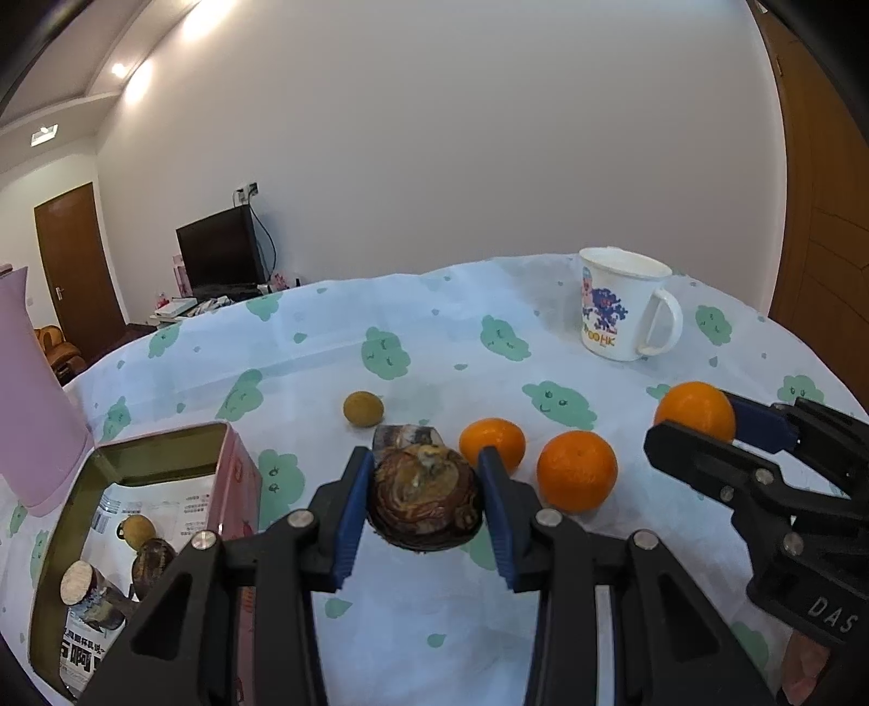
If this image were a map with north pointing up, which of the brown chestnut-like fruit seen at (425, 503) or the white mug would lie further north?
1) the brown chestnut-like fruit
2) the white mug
2

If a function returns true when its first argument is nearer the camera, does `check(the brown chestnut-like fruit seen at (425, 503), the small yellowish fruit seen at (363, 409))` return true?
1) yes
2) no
1

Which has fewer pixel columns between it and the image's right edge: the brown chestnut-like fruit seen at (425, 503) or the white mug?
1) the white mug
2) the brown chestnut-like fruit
1

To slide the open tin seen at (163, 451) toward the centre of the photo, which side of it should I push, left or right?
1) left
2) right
1

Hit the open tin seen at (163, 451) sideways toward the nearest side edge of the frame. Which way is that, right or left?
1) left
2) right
1

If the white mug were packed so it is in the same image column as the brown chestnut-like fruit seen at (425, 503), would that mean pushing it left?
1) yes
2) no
1

